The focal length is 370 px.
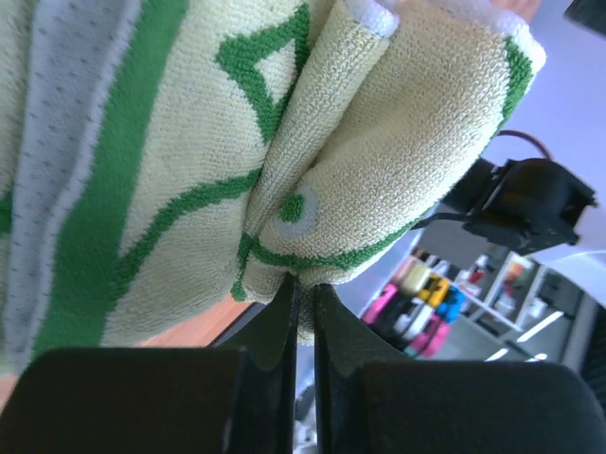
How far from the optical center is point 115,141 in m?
0.07

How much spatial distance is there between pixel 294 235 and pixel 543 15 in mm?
591

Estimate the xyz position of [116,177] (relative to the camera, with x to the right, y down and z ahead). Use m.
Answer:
(-0.041, -0.011, 0.078)

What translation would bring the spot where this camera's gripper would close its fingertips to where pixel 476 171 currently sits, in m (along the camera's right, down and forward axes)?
(0.168, -0.078, 0.218)

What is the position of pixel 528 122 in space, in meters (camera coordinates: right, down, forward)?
(0.364, -0.178, 0.607)

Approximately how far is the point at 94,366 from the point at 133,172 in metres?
0.06

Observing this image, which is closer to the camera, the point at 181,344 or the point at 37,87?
the point at 37,87

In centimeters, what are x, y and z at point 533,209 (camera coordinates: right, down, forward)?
(20.1, -1.8, 32.9)

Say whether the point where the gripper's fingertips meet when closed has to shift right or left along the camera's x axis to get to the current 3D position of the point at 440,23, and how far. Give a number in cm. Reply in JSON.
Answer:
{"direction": "right", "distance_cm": 3.3}

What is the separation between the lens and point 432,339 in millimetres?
3548

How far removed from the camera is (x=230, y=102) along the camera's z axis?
9.1 centimetres

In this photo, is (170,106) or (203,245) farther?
(203,245)

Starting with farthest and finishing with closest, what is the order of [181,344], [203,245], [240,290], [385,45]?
1. [181,344]
2. [240,290]
3. [203,245]
4. [385,45]

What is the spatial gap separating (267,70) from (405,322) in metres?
3.79

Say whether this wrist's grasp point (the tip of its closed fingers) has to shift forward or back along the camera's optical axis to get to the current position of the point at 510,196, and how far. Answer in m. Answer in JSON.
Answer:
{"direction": "forward", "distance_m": 0.189}

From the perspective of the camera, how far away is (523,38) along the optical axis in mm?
86

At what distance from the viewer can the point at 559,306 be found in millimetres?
3738

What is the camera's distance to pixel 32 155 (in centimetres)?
6.6

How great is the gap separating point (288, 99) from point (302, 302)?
6.0 centimetres

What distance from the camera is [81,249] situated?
0.266 ft

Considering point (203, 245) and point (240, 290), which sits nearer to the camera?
point (203, 245)

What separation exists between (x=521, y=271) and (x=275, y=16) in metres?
4.40

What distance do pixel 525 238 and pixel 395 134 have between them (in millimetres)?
300

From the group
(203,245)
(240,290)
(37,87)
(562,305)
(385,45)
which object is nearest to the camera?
(37,87)

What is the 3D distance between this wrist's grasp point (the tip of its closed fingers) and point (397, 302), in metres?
3.77

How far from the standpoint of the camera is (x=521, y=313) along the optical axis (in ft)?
11.89

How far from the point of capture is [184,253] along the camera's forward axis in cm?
11.1
